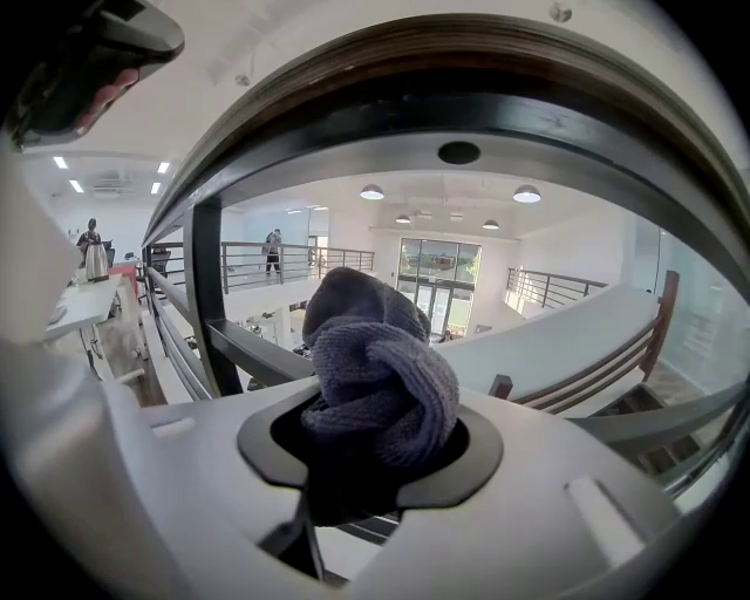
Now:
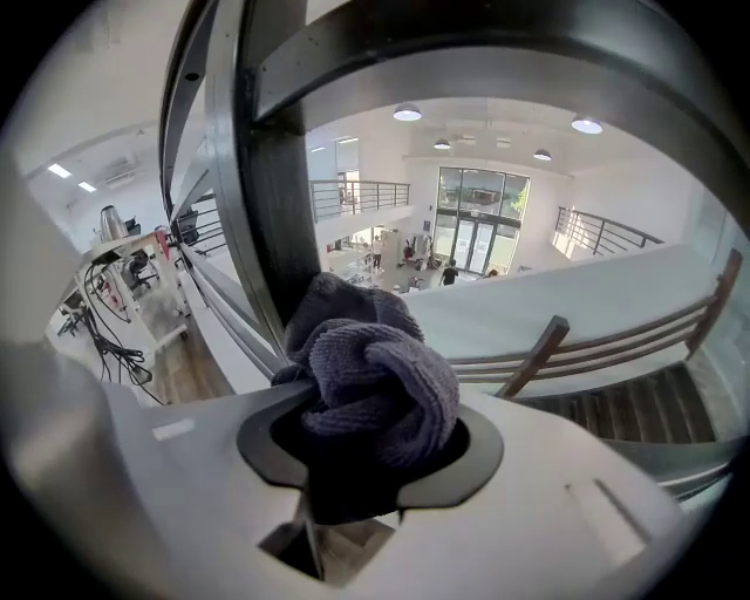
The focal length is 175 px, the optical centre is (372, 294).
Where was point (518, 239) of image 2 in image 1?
[473, 301]
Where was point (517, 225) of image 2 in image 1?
[471, 288]
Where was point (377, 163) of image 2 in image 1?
[346, 232]
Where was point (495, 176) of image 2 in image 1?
[450, 245]
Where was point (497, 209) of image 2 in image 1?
[453, 274]
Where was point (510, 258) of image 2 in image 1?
[467, 318]
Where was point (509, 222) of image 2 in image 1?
[464, 285]
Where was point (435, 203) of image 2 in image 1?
[396, 270]
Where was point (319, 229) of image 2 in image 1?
[285, 289]
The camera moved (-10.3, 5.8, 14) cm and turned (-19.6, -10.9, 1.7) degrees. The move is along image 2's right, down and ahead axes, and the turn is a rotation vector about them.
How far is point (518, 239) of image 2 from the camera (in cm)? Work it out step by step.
Same point in image 1: (473, 301)
Lens distortion: too large to triangulate
Estimated depth ~ 422.5 cm
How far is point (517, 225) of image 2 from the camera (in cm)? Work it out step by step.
Same point in image 1: (471, 288)
Lens distortion: too large to triangulate
Estimated depth ~ 415.3 cm
